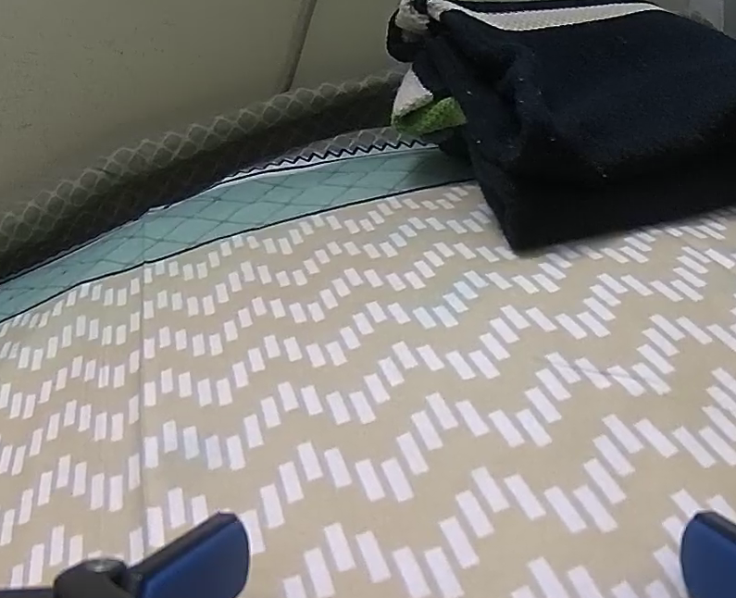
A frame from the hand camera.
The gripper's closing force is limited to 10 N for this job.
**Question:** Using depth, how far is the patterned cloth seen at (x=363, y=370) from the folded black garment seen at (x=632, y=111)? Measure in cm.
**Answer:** I'd say 18.7cm.

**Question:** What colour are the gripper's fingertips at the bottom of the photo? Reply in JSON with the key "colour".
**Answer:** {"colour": "blue"}

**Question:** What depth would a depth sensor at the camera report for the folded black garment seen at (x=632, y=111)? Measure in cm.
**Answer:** I'd estimate 30.4cm.

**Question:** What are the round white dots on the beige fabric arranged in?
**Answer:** They're small white bars, not dots, in zigzag rows.

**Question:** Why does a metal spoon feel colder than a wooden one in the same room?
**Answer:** Metal conducts heat away from your hand faster than wood does.

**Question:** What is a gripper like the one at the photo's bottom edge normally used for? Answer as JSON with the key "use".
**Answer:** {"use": "grasping and holding objects"}

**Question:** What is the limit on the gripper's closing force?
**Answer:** 10 N

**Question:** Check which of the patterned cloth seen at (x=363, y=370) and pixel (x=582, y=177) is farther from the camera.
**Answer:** That's pixel (x=582, y=177).

